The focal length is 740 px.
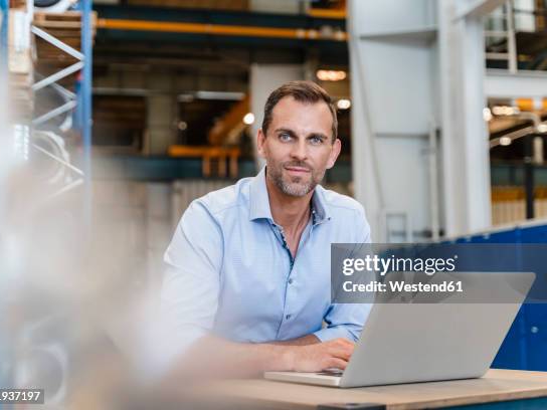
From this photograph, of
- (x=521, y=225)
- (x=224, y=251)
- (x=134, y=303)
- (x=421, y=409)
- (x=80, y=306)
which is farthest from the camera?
(x=134, y=303)

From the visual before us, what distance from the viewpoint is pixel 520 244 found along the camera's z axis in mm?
4258

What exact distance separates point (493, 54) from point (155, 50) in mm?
7289

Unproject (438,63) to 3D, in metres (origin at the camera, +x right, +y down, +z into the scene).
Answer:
(1.60, -1.37, 7.20)

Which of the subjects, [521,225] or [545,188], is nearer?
[521,225]

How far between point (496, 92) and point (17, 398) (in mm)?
5257

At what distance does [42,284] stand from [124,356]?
4.17m

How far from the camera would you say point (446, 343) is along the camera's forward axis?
1517 mm

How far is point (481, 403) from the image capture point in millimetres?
1317

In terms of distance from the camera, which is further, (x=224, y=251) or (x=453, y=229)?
(x=453, y=229)

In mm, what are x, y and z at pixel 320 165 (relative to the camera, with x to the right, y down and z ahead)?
(126, -107, 2013)

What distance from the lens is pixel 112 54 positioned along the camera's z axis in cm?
1295

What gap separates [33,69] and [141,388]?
14.8ft

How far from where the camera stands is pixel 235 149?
17.2m

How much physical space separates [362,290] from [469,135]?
15.8ft

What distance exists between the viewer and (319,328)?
2.13 meters

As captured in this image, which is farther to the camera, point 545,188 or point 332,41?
point 545,188

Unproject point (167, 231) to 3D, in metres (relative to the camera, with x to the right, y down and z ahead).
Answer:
(-2.35, 0.59, 16.52)

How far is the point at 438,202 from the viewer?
23.7 feet

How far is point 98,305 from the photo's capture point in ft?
24.0

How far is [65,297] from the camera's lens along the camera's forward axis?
6282mm

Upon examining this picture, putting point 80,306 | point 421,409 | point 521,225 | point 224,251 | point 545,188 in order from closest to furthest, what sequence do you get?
point 421,409 < point 224,251 < point 521,225 < point 80,306 < point 545,188

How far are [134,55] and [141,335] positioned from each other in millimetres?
11723
